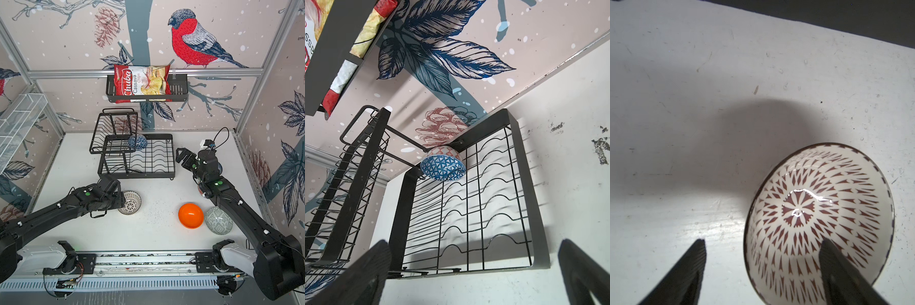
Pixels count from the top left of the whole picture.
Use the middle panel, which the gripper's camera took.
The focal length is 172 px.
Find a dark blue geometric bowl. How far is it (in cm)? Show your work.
Location: (443, 166)
Opposite edges: (420, 163), (463, 163)
Span in the image = 463 - 420 = 43 px
True span ~ 10.9 cm
Distance from the camera = focal length * true span / span in the image = 172 * 10.9 / 43 = 43.6 cm
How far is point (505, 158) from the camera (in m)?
0.383
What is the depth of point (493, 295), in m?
0.301
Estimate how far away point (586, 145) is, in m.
0.303
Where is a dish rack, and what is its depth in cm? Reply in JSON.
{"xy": [535, 211], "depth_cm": 27.0}
